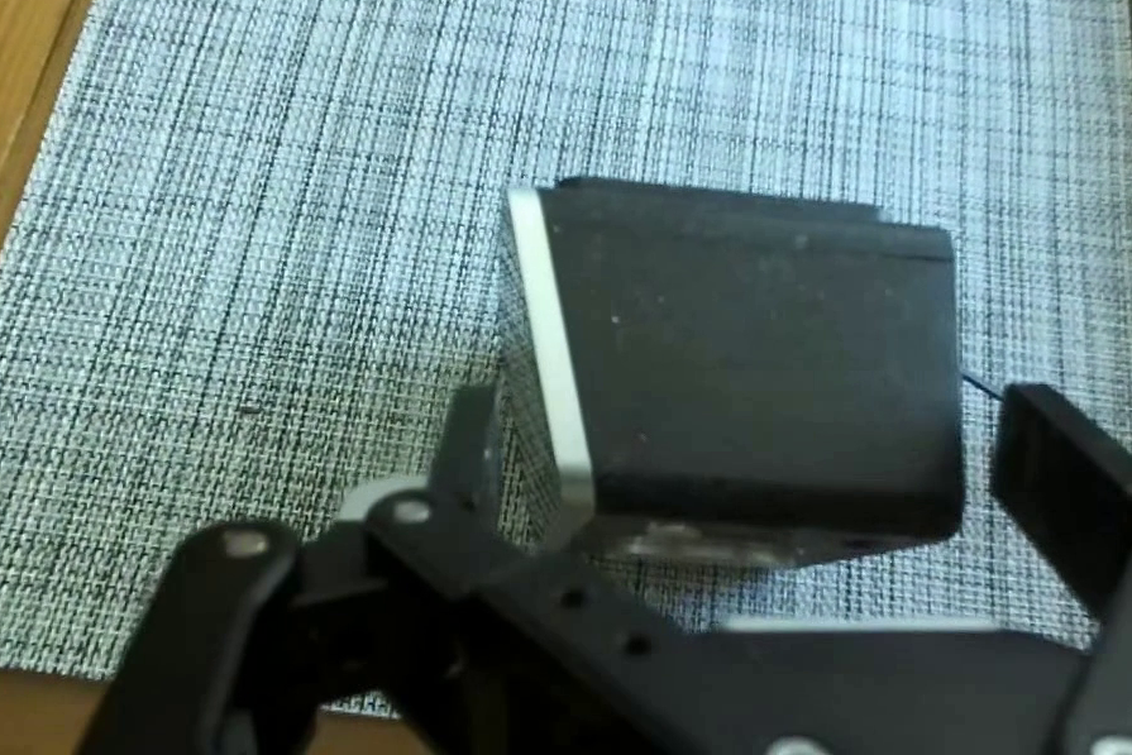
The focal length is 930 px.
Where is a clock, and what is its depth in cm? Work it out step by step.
Location: (759, 363)
Edges: (536, 375), (958, 369)
Size in the image = sqrt((958 - 536)^2 + (375 - 369)^2) = 422 px
Physical size: about 7.6 cm
Depth = focal length * physical size / size in the image = 930 * 7.6 / 422 = 16.7 cm
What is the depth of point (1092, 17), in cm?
31.3
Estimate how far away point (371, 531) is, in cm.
11.3
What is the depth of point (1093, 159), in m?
0.294
